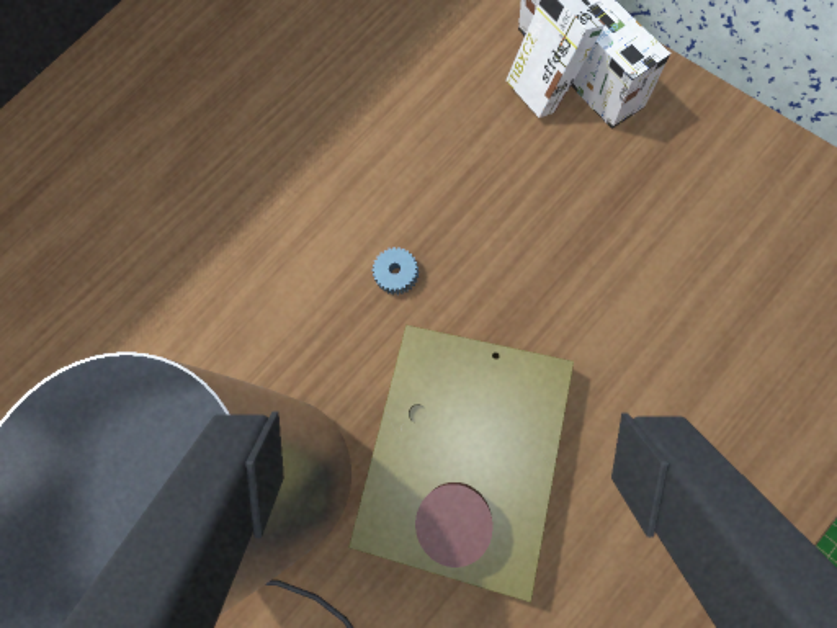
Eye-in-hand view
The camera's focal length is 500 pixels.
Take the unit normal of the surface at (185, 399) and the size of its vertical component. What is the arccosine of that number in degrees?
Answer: 89°.
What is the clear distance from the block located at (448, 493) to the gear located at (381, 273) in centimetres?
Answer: 3.0 centimeters.
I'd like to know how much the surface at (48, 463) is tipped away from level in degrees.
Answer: 90°.
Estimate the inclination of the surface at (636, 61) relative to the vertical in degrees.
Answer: 90°.
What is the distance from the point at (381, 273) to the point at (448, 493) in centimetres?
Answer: 16.5 centimeters.
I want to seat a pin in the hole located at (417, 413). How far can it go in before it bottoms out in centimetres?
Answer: 0.5 centimeters.
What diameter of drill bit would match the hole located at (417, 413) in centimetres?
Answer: 1.3 centimeters.
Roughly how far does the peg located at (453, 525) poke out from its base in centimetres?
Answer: 2.2 centimeters.
